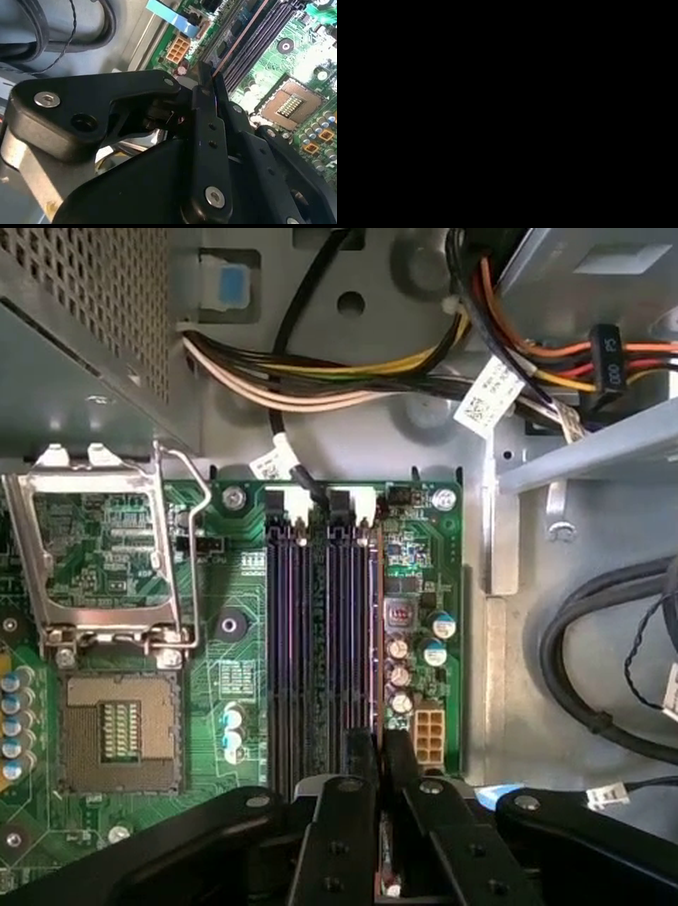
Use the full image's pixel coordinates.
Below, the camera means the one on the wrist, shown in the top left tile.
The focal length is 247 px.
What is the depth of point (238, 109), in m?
0.128
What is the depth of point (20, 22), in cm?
18.0
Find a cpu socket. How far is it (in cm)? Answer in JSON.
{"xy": [291, 104], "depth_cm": 20.3}
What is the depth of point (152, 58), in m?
0.185
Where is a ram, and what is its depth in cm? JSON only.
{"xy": [243, 30], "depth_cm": 16.8}
